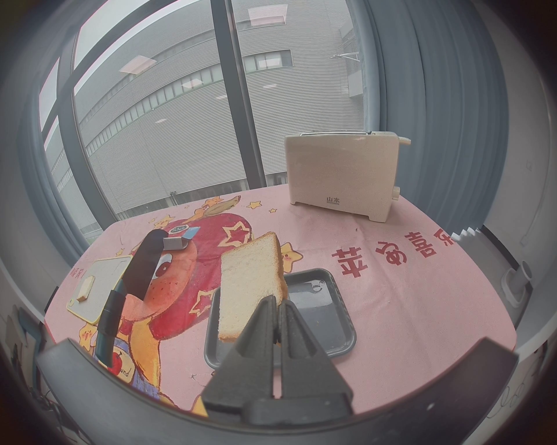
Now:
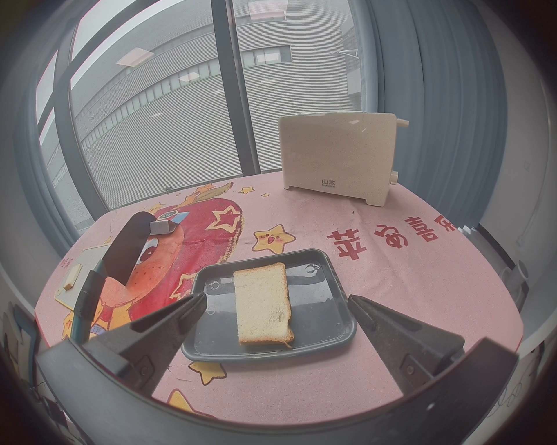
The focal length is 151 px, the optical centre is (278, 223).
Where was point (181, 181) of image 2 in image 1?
[187, 189]
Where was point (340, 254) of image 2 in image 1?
[344, 272]
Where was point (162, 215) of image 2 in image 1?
[173, 229]
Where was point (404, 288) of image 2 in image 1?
[400, 304]
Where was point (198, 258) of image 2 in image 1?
[213, 275]
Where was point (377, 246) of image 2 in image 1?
[377, 264]
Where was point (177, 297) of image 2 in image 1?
[197, 313]
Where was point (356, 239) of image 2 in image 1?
[359, 257]
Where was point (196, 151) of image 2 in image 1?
[202, 160]
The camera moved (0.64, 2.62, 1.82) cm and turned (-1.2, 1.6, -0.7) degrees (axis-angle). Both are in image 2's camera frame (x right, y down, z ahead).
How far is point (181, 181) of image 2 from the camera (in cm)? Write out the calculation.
Match in image 1: (187, 189)
Lens distortion: too large to triangulate
Depth ≈ 86.1 cm
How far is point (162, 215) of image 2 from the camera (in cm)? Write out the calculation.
Match in image 1: (173, 229)
Lens distortion: too large to triangulate
Depth ≈ 33.0 cm
